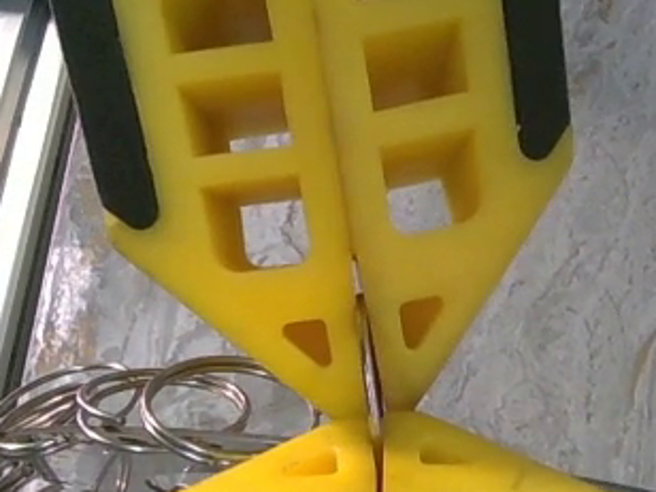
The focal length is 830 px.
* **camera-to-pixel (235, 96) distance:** 0.089 m
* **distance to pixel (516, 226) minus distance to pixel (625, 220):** -0.179 m
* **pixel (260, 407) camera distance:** 0.244 m
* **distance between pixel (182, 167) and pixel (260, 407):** 0.166 m
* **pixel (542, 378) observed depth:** 0.248 m
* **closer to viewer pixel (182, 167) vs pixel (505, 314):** pixel (182, 167)
